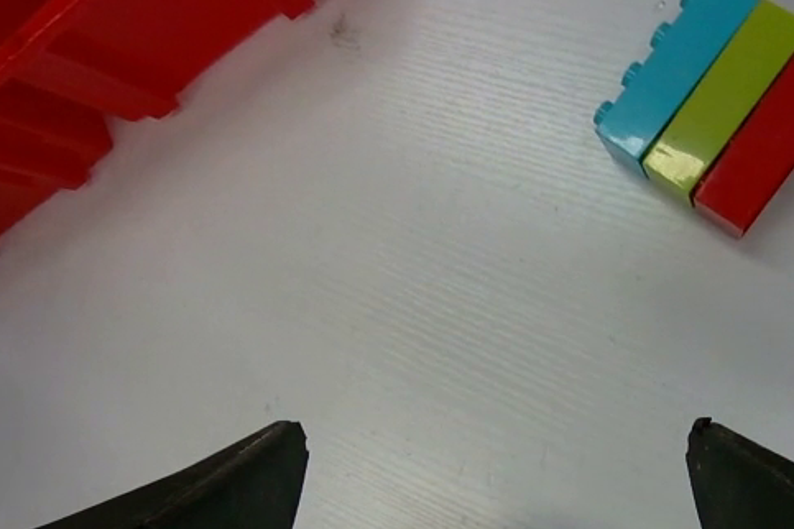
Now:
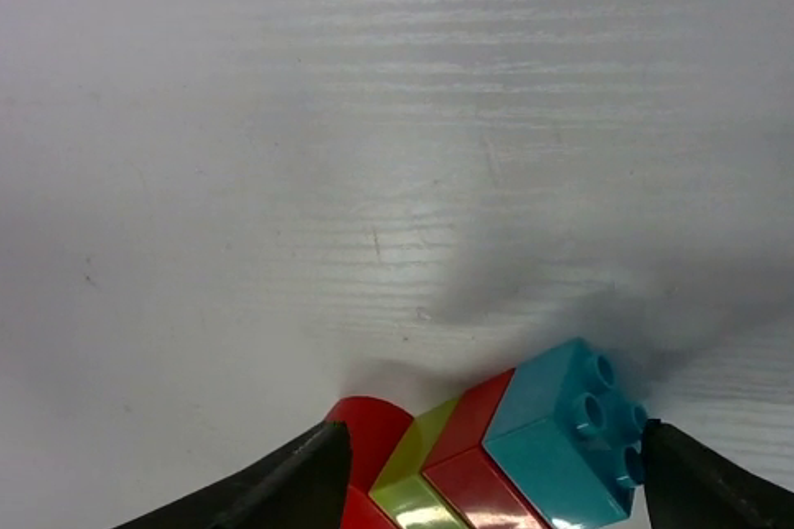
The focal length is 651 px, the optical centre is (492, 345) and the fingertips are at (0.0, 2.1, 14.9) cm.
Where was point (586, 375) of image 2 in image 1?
out of view
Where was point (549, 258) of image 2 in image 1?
[554, 521]
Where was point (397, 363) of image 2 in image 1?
out of view
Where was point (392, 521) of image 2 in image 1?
out of view
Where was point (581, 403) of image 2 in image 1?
out of view
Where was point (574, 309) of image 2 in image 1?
out of view
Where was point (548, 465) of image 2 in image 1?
out of view
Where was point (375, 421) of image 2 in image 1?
out of view
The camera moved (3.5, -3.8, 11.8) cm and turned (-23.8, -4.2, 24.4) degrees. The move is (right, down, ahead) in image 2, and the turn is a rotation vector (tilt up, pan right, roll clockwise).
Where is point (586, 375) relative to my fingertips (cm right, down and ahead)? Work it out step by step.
Match in image 1: out of view, so can't triangulate
Estimated depth ≈ 14.6 cm
Right of the camera = (x - centre x) * depth / focal length = (586 - 492) * 14.6 / 651 = 2.1 cm
Down from the camera = (y - centre y) * depth / focal length = (375 - 345) * 14.6 / 651 = 0.7 cm
From the fingertips = (right, down, depth) - fingertips = (2.1, 0.7, 14.6) - (0.0, 2.1, 14.9) = (2.1, -1.4, -0.3) cm
If I closed now, would that point be between the fingertips? maybe
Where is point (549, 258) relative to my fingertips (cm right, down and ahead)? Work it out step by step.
Match in image 1: (554, 521)
Lens distortion: small
Without the rotation = (554, 521) rotated by (23.8, 4.2, -24.4) degrees = (611, 203)
Parallax in x = 611 - 549 = 62 px
Pixels from centre = 611 - 492 = 119 px
Depth = (focal length * move right - pixels from centre * move ahead) / parallax = (651 * 3.5 - 119 * 11.8) / 62 = (2278.5 - 1404.2) / 62 = 874.3 / 62 = 14.1 cm
Right of the camera = (x - centre x) * depth / focal length = (549 - 492) * 14.1 / 651 = 1.2 cm
Down from the camera = (y - centre y) * depth / focal length = (258 - 345) * 14.1 / 651 = -1.9 cm
From the fingertips = (right, down, depth) - fingertips = (1.2, -1.9, 14.1) - (0.0, 2.1, 14.9) = (1.2, -4.0, -0.8) cm
If I closed now, would that point be between the fingertips? no
